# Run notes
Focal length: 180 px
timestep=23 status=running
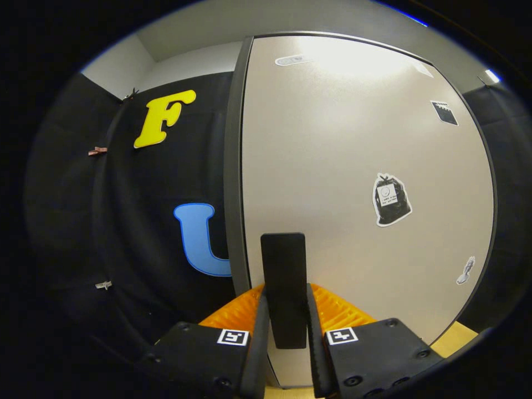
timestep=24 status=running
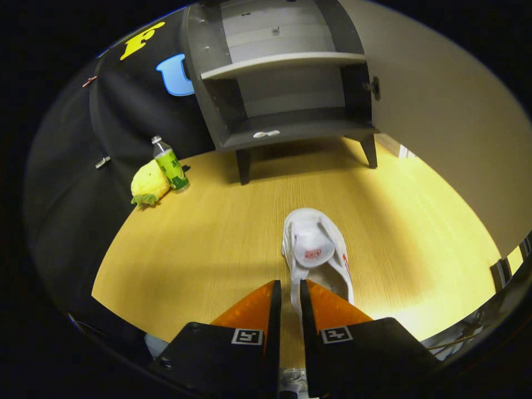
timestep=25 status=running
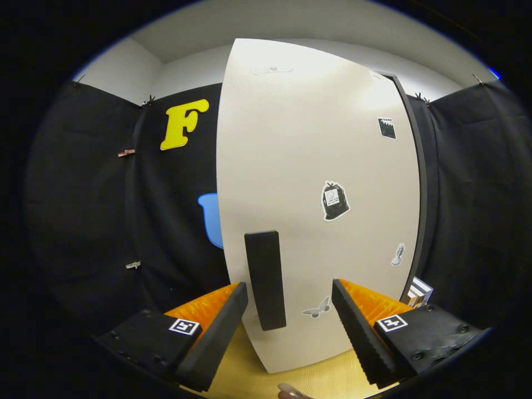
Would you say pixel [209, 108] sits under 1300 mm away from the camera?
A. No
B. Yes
B
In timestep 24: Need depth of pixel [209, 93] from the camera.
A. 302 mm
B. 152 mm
A
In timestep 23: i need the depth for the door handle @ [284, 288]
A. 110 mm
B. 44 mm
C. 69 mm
A
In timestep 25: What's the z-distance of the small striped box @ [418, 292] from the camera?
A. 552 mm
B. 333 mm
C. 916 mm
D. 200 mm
B
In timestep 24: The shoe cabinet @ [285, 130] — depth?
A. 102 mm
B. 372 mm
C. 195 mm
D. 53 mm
B
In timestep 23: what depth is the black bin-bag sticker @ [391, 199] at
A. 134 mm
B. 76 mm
A
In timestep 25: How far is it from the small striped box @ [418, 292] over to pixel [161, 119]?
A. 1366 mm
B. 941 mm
A
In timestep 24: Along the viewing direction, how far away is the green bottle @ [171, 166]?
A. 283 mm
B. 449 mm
B
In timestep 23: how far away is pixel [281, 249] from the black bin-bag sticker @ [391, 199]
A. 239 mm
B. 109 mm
B
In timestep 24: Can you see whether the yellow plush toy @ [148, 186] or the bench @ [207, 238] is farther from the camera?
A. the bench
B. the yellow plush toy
B
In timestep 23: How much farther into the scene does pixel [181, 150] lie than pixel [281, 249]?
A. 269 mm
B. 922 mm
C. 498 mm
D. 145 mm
C
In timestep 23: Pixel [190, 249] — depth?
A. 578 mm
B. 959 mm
A
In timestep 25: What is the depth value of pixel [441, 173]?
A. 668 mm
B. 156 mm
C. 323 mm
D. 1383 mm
A
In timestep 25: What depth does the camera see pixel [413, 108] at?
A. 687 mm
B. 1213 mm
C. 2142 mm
A
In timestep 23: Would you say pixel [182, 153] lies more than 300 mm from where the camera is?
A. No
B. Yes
B
